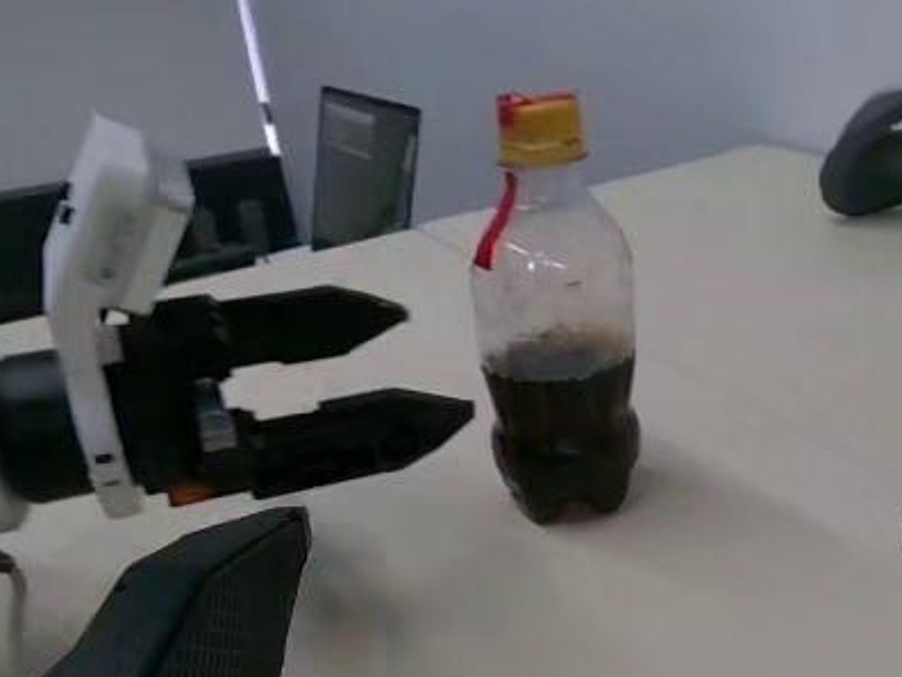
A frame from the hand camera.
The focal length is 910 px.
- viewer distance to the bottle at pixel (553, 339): 32.6 cm
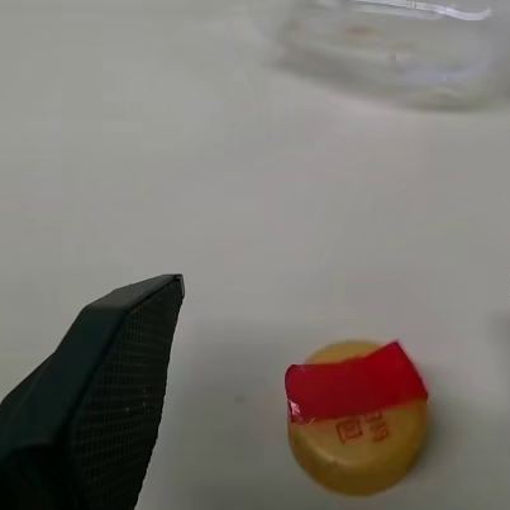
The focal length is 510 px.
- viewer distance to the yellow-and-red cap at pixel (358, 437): 10.6 cm
